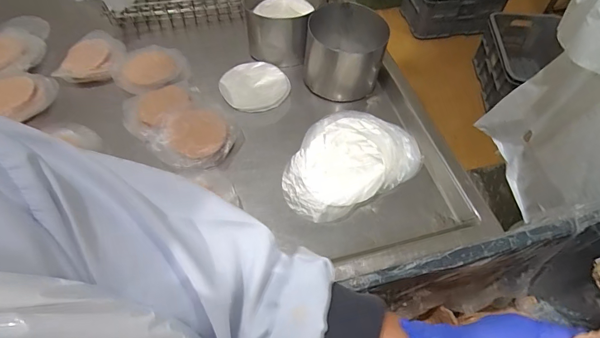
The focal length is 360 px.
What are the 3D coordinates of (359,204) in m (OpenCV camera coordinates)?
(0.087, 0.052, 0.526)

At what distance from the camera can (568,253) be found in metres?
0.54

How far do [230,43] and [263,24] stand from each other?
0.19 metres

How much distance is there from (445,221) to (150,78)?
546 mm

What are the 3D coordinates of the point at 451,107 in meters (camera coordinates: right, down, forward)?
(0.724, -0.292, 1.723)

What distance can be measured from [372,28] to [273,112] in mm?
237

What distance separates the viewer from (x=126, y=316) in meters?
0.19

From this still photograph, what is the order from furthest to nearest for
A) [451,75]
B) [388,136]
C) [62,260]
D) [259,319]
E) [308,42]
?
[451,75] > [308,42] > [388,136] > [259,319] > [62,260]

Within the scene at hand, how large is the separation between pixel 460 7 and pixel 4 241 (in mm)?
2259

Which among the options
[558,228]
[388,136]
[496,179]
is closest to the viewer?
[558,228]

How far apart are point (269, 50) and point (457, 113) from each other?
50.68 inches

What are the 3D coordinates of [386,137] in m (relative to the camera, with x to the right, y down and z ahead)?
(0.139, -0.050, 0.578)

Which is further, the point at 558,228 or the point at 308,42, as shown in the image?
the point at 308,42

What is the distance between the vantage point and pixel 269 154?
0.58 meters

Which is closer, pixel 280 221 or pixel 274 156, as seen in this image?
pixel 280 221

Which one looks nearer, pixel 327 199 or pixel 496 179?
pixel 327 199

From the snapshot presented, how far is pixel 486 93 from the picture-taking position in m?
1.76

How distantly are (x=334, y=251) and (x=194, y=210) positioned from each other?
0.860 ft

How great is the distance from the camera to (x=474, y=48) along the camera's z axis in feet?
6.34

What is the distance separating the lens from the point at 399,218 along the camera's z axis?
52.9cm

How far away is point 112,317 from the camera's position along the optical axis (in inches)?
7.30

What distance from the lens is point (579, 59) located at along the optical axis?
0.63 meters

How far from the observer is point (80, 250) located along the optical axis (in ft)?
0.65
